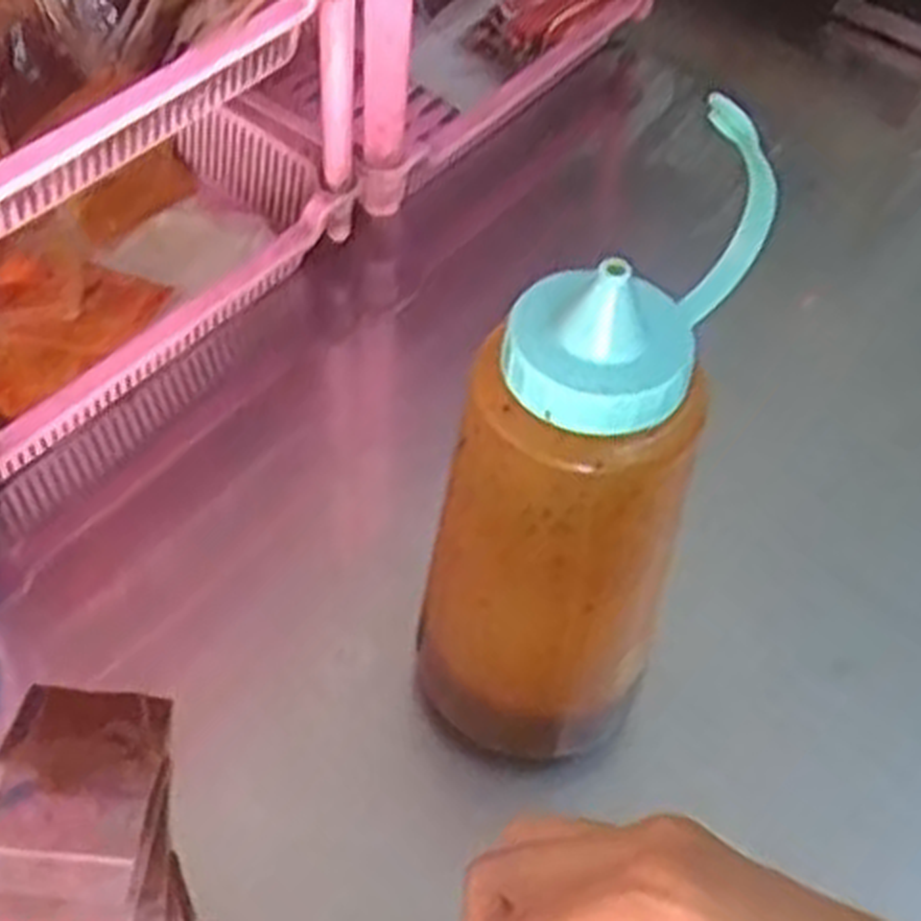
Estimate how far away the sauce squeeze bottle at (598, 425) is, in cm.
44.9
